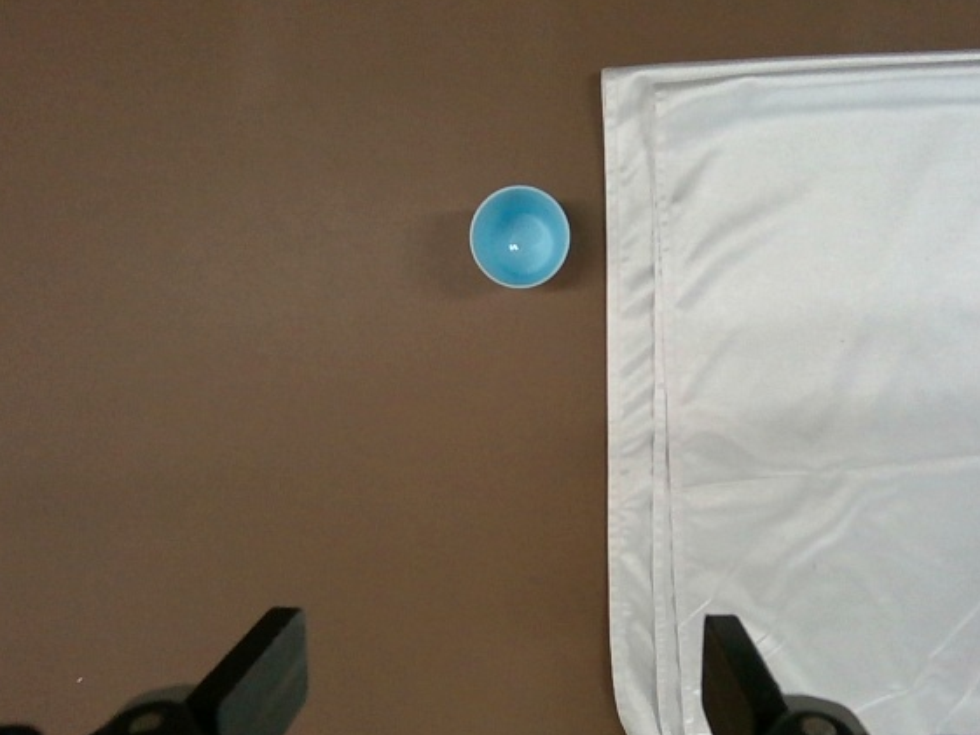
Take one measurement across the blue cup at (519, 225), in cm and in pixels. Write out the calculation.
Physical size ≈ 8.8 cm
Opposite edges: (519, 185), (519, 287)
Apparent size = 287 − 185 = 102 px
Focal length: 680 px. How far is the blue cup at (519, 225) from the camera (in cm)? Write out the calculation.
Distance from the camera = focal length × physical size / apparent size = 680 × 8.8 / 102 = 58.7 cm
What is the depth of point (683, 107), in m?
0.576
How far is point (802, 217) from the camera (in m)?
0.593
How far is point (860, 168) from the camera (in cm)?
58.7
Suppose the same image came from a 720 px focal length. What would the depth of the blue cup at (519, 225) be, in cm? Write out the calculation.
Distance from the camera = focal length × physical size / apparent size = 720 × 8.8 / 102 = 62.1 cm
